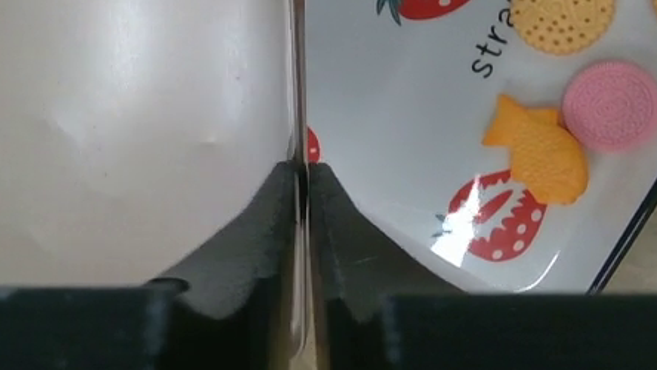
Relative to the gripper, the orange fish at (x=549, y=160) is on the right.
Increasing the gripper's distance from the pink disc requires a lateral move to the left.
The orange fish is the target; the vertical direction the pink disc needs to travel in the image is down.
